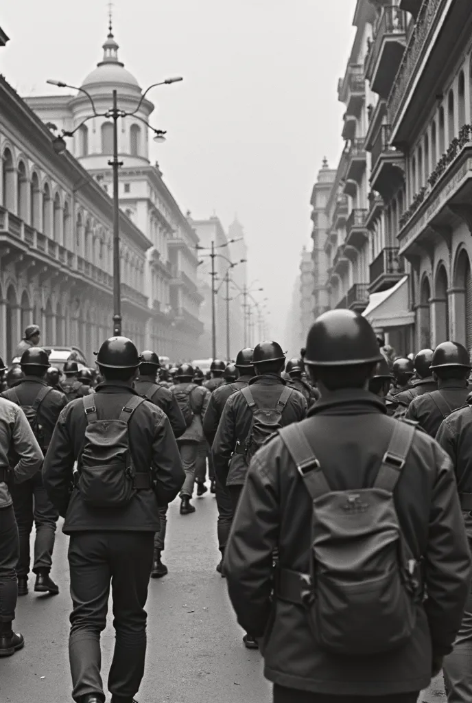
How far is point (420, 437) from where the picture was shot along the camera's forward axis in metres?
2.90

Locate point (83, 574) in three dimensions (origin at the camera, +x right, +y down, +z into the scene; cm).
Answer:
(-73, 106, 463)

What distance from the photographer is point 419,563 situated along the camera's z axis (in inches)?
113

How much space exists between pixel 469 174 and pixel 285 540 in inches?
534

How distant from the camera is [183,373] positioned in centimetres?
1284

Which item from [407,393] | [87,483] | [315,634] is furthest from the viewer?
[407,393]

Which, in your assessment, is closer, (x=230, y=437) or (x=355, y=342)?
(x=355, y=342)

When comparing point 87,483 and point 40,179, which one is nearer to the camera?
point 87,483

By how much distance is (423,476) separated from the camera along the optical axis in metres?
2.86

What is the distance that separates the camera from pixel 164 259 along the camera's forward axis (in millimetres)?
78938

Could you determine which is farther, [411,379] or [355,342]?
[411,379]

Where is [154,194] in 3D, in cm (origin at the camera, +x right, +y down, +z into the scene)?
(-599, -1154, 7181)

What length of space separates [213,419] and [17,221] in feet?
79.0

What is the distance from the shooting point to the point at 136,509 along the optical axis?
15.5ft

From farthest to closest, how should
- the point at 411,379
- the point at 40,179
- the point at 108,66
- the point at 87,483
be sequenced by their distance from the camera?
the point at 108,66 → the point at 40,179 → the point at 411,379 → the point at 87,483

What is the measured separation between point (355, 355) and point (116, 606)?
2454 millimetres

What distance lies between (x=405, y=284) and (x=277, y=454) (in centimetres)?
2576

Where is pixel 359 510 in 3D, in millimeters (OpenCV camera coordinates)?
(337, 435, 2672)

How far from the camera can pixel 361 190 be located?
1812 inches

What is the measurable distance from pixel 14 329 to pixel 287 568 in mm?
31261

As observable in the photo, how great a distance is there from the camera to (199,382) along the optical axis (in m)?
16.7

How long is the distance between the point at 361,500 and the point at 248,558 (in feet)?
1.30

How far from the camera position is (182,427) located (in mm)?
7582
